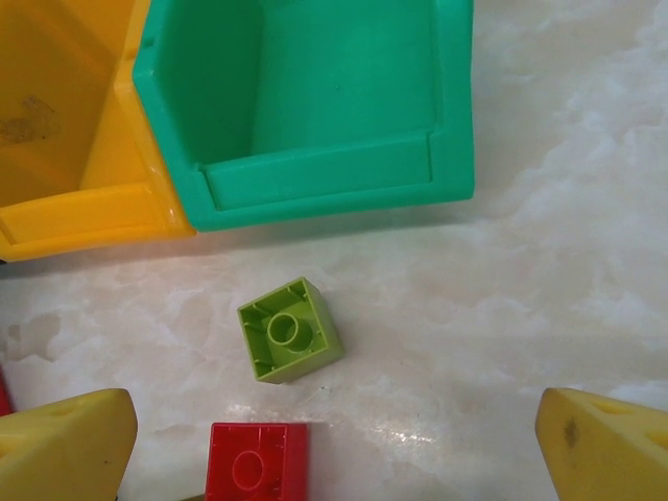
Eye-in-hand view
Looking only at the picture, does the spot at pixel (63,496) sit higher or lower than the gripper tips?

Lower.

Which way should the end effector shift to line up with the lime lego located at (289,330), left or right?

Left.

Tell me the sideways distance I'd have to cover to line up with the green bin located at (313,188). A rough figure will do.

8 millimeters to the left.

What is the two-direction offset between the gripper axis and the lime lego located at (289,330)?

19 millimeters to the left, 31 millimeters down.

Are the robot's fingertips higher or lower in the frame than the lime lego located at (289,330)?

Lower.

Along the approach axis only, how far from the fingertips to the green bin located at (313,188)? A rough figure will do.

About 91 millimeters.

